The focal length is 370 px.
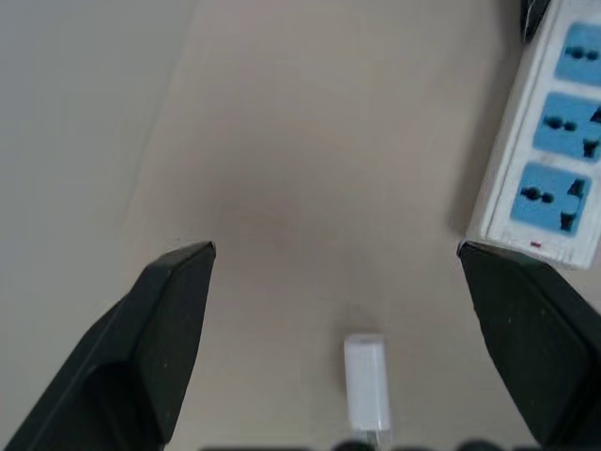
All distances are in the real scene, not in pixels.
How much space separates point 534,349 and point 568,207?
135 mm

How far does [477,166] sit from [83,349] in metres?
0.23

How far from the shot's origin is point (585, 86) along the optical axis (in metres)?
0.18

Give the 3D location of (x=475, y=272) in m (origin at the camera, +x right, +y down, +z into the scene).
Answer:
(0.045, 0.012, 0.096)

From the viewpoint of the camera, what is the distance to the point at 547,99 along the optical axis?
0.587 ft

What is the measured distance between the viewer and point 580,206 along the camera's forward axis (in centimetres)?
17.2

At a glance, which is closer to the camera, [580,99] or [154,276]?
[154,276]

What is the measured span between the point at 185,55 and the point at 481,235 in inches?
9.24

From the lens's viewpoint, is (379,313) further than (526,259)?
Yes

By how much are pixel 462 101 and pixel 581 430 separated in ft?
0.70

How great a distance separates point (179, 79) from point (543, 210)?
0.811 ft

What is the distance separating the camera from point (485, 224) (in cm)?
18.0

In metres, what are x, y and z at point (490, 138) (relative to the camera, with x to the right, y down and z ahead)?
(0.118, -0.055, 0.229)

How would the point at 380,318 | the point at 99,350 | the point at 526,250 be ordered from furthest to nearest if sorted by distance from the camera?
the point at 380,318
the point at 526,250
the point at 99,350

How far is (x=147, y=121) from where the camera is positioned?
0.899 feet

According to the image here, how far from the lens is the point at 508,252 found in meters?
0.09

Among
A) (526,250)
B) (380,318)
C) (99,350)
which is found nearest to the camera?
(99,350)

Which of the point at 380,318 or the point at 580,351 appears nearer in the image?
the point at 580,351

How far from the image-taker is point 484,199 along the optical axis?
0.19 m

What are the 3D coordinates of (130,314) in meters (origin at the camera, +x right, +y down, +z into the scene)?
(-0.029, 0.015, 0.063)

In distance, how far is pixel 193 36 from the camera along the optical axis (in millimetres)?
271

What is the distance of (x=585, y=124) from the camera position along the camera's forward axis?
0.573 ft

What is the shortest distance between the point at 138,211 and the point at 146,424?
228 millimetres
